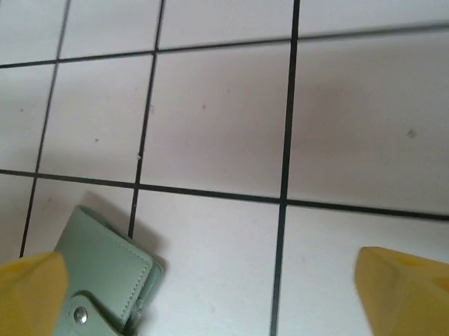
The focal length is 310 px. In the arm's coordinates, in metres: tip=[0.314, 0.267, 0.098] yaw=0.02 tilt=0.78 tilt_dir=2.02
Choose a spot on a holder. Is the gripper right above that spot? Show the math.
Holder: pixel (106, 274)
Spot straight below the gripper: (266, 246)
Offset right in the picture ≈ -0.097 m
Offset up in the picture ≈ -0.017 m
Picture right, in the arm's axes = (cos(yaw), sin(yaw)) = (cos(0.02), sin(0.02)) = (1.000, 0.020)
Picture up, in the arm's axes = (-sin(yaw), cos(yaw)) = (-0.020, 1.000)
Move = offset right × picture right + offset up × picture up = -0.097 × (1.000, 0.020) + (-0.017) × (-0.020, 1.000) = (-0.097, -0.019) m
Target = tip + move = (0.314, 0.267) + (-0.097, -0.019) = (0.217, 0.248) m
Distance to move = √((-0.097)² + (-0.019)²) = 0.099 m
Lined up (within 0.02 m)? 0.099 ≥ 0.02, so no
